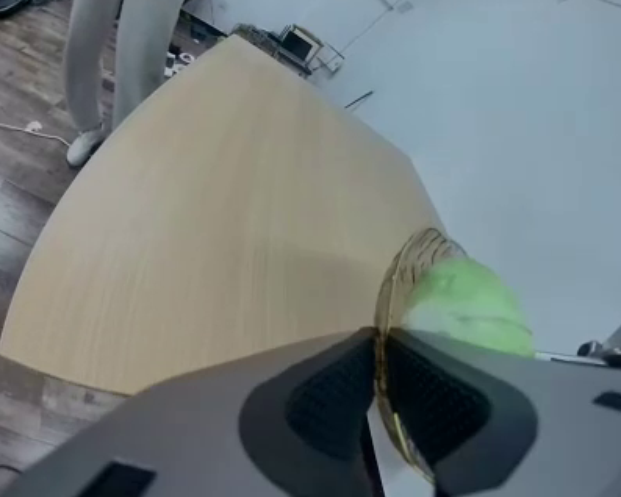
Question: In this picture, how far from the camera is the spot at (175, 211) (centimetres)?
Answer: The camera is 30.7 cm from the spot at (175, 211).

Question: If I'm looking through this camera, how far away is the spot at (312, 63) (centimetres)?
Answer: 215.4 cm or so.

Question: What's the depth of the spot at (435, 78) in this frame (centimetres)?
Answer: 103.1 cm from the camera.

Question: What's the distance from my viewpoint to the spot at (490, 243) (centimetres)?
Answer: About 67.2 cm from the camera.

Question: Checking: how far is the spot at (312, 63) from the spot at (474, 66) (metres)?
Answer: Just about 1.936 m.

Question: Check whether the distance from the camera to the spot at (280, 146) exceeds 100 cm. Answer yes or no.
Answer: No

